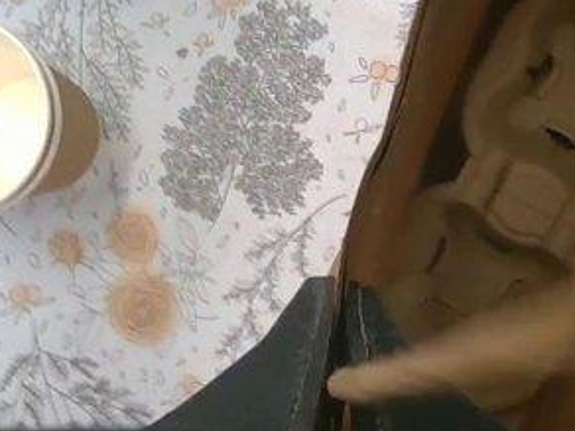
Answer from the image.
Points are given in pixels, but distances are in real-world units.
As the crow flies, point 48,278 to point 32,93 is 105 mm.
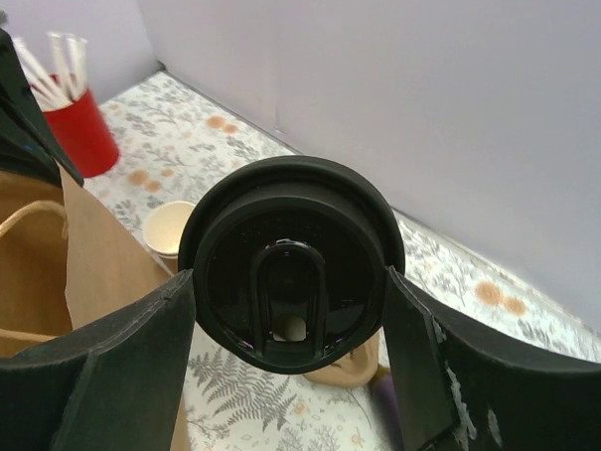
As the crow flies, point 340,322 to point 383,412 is 373 mm.
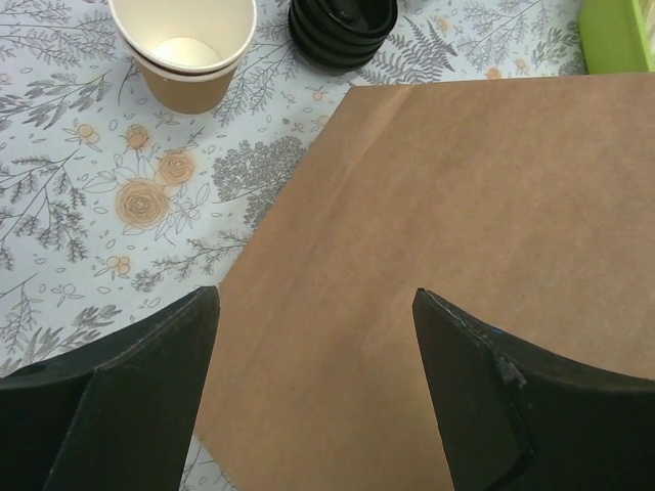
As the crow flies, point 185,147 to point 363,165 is 166 mm.
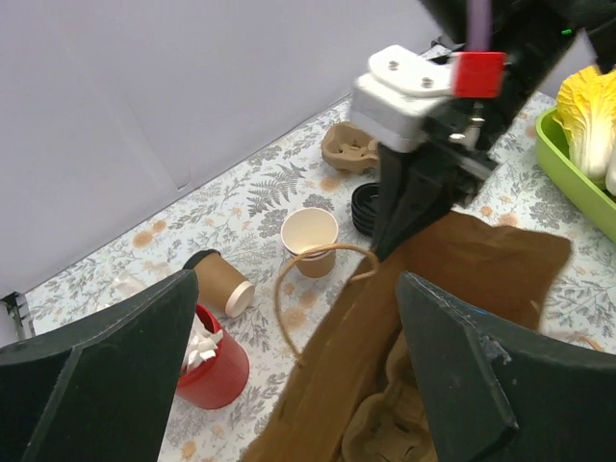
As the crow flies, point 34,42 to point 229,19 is 300 mm.
